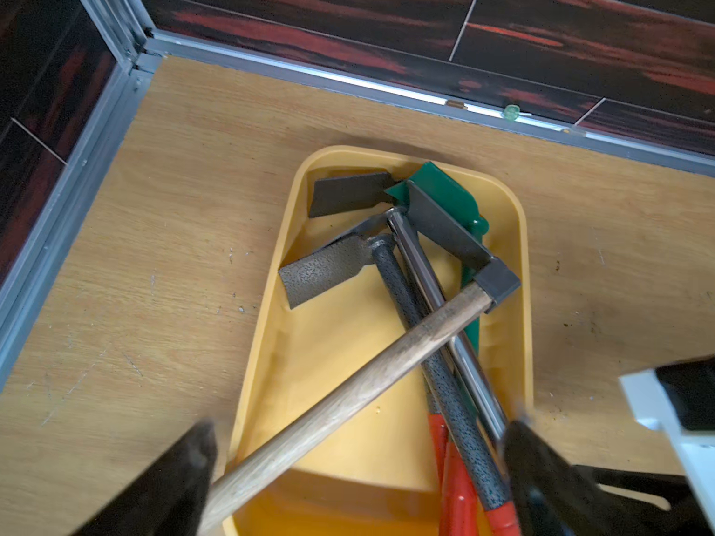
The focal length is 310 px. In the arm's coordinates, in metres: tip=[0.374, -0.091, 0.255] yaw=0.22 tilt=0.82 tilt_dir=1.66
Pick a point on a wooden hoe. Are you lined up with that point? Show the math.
Wooden hoe: pixel (344, 400)
Going straight down, the gripper lands at: (326, 404)
Offset right in the image ≈ 0.013 m
Offset up in the image ≈ 0.002 m
Image right, in the arm's axes = (cos(yaw), sin(yaw)) = (cos(0.22), sin(0.22)) = (0.976, 0.218)
Image up, in the arm's axes = (-sin(yaw), cos(yaw)) = (-0.218, 0.976)
Move = offset right · image right + offset up · image up = 0.013 · (0.976, 0.218) + 0.002 · (-0.218, 0.976) = (0.012, 0.005) m
Target = tip + move = (0.374, -0.091) + (0.012, 0.005) = (0.386, -0.086) m
Distance to move = √(0.012² + 0.005²) = 0.013 m
Lined up (within 0.02 m)? 0.013 < 0.02, so yes
